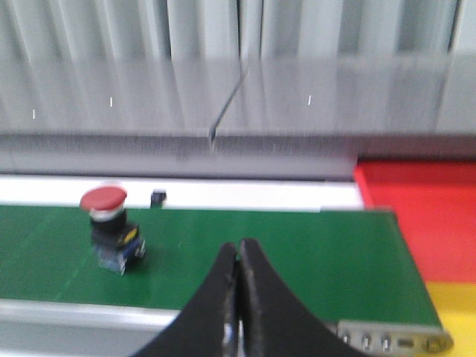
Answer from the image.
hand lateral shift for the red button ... Left by 113mm.
